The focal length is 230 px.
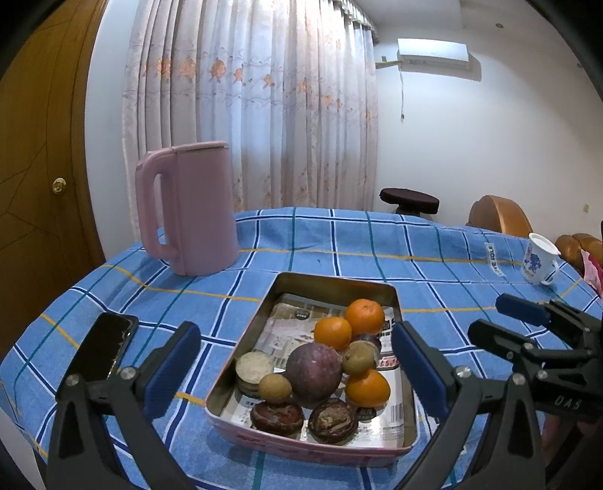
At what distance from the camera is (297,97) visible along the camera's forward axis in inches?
46.04

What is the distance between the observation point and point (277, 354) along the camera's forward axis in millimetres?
225

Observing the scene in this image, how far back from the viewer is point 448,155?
190.0cm

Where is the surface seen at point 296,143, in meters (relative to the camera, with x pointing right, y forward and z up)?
(0.006, 1.312, 0.717)

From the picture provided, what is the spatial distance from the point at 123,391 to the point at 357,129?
2.302m

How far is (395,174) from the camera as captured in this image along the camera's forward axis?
2324mm

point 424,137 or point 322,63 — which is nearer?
point 322,63

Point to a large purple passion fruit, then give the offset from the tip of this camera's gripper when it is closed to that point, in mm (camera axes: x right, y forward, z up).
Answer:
(314, 371), offset (15, 30, -51)

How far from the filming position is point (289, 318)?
0.276m

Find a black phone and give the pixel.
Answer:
(100, 351)

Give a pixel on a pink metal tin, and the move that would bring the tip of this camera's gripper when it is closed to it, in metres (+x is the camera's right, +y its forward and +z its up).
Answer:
(392,298), offset (0.119, 0.131, -0.014)

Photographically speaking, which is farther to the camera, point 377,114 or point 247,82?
point 377,114

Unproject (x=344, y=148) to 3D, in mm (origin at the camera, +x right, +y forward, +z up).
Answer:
(442, 1855, 977)

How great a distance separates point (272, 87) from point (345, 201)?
4.195 ft

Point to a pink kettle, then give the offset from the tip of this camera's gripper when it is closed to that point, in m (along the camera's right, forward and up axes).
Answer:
(189, 207), offset (-0.161, 0.188, 0.112)

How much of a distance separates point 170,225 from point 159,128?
2.105 ft

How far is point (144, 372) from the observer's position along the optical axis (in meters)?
0.062

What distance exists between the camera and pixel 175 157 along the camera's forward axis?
0.904 feet

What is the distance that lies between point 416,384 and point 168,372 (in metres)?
0.098

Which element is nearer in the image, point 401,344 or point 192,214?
point 401,344

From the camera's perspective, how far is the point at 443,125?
178.8 centimetres
